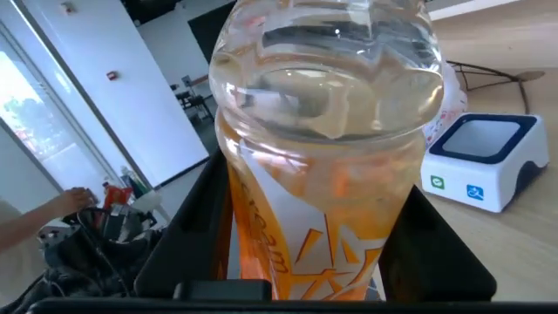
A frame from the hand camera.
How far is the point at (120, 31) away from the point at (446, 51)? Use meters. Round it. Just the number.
3.39
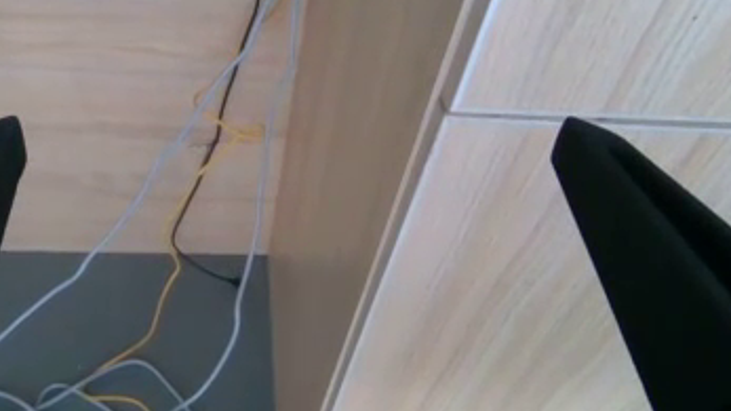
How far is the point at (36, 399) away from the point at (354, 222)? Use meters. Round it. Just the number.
0.74
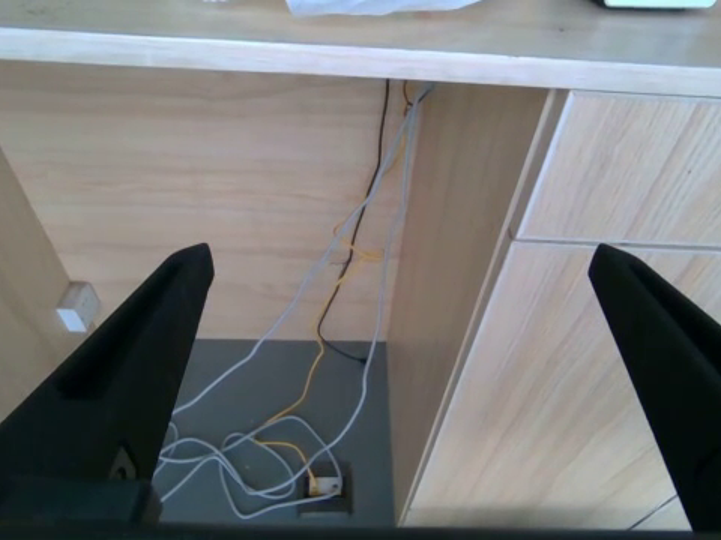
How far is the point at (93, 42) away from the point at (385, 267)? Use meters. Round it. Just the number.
0.84
